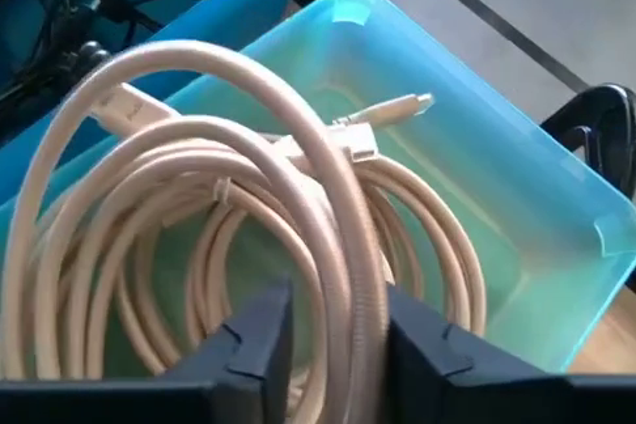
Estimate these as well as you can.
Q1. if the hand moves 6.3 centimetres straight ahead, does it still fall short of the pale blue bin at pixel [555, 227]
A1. yes

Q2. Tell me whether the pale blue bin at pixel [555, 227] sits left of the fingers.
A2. no

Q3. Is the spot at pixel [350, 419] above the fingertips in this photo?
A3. no

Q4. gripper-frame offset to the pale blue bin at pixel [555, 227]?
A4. right 12.7 centimetres, down 2.7 centimetres, forward 10.5 centimetres

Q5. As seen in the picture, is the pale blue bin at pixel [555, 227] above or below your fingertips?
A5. above

